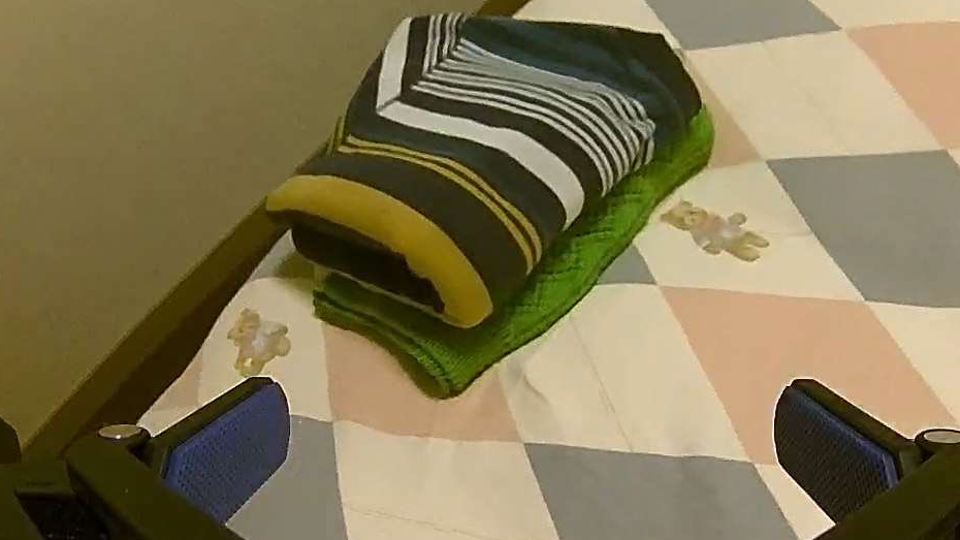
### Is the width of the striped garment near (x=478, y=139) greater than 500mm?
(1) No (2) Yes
1

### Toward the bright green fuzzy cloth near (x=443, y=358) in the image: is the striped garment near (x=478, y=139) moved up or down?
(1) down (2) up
1

